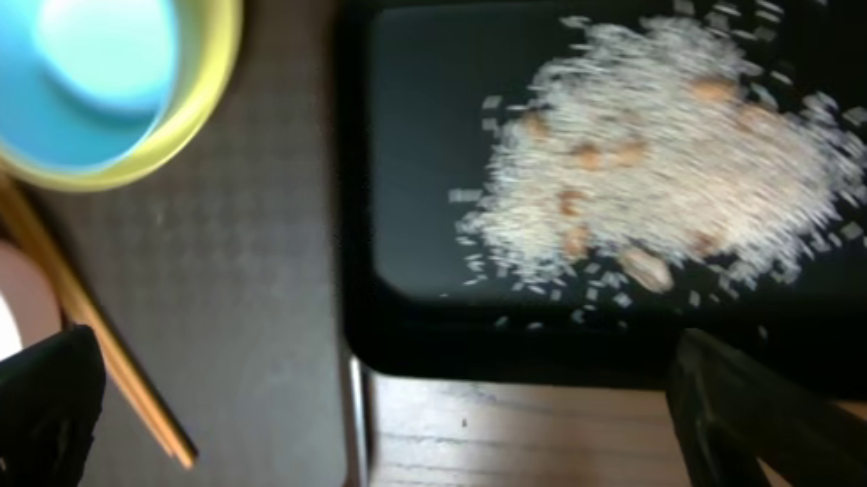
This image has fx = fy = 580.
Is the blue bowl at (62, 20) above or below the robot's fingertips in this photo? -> The blue bowl at (62, 20) appears above the robot's fingertips in the photo.
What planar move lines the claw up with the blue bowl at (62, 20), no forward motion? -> Approximately 17.3 centimetres to the left and 1.6 centimetres up.
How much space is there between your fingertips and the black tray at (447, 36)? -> 21.6 centimetres from the fingertips.
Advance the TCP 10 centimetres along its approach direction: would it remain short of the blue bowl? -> yes
